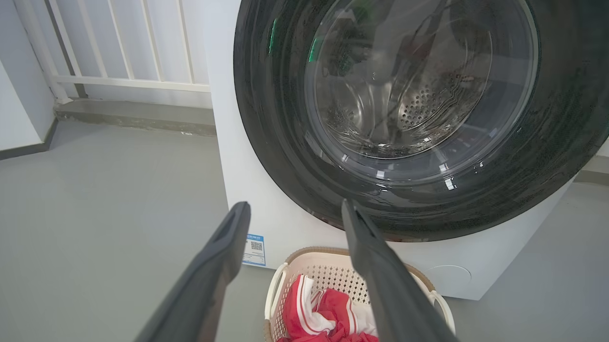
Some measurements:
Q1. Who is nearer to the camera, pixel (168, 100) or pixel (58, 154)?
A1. Pixel (58, 154).

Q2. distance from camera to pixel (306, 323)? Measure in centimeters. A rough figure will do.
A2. Roughly 42 cm.

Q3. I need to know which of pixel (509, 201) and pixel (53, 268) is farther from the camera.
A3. Pixel (53, 268).

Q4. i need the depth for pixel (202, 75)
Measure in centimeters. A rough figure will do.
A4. Roughly 115 cm.

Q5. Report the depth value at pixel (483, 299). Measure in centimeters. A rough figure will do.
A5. Roughly 56 cm.

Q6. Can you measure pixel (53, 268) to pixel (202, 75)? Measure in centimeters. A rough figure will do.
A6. Roughly 94 cm.

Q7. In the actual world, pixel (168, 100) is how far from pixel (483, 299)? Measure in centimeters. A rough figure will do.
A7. Roughly 158 cm.

